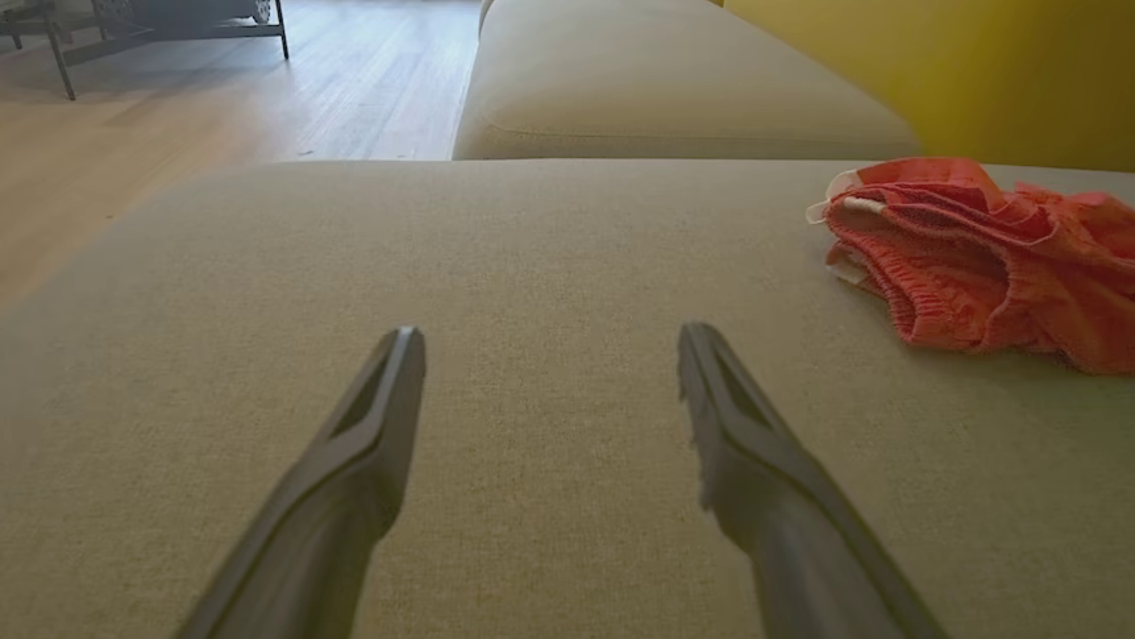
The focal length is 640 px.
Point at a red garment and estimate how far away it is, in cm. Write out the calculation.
Position in the image: (1030, 269)
Edge pixels: (1014, 347), (1040, 188)
Size in pixels = sqrt((1040 - 1014)^2 + (347 - 188)^2) = 161 px
Real size: about 7.2 cm
Depth = focal length * real size / size in pixels = 640 * 7.2 / 161 = 28.6 cm
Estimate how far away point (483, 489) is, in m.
0.243
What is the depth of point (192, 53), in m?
2.368
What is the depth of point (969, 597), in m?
0.219
